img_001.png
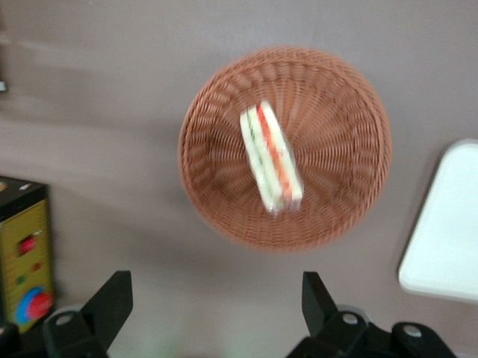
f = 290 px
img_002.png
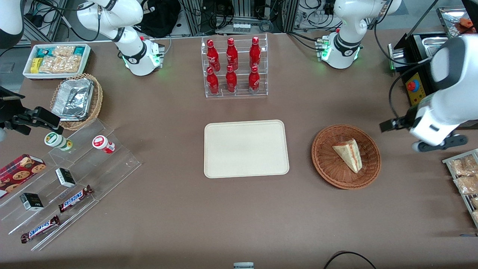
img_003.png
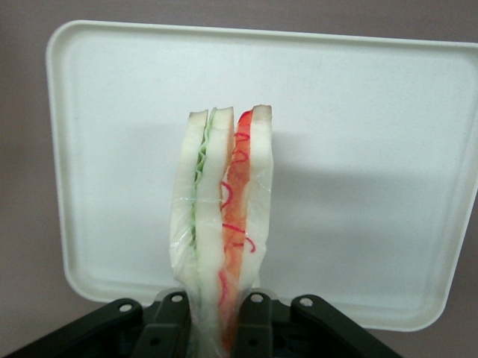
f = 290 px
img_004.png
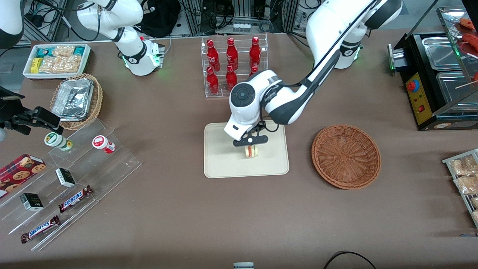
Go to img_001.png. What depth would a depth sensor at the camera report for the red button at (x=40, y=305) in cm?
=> 50.8 cm
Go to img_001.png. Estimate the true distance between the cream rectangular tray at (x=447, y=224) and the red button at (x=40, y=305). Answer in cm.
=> 71.0 cm
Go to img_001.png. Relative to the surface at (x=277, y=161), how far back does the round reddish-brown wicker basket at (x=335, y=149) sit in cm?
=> 7.4 cm
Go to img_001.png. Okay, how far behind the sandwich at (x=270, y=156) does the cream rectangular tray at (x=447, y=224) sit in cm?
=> 10.9 cm
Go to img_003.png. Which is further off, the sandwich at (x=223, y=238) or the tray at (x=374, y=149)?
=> the tray
